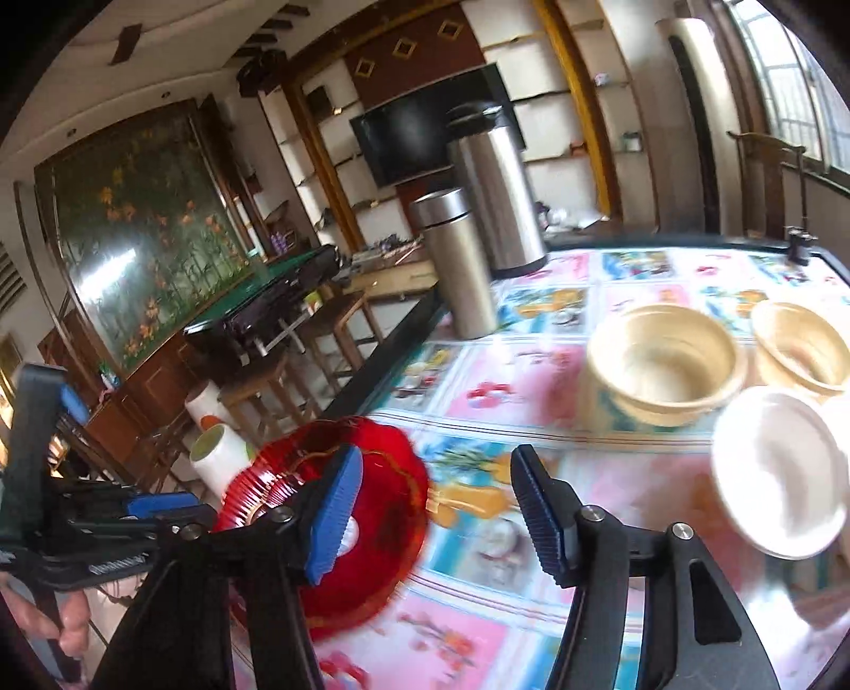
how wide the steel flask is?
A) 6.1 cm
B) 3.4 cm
A
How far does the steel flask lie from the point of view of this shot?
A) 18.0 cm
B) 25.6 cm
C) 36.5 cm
C
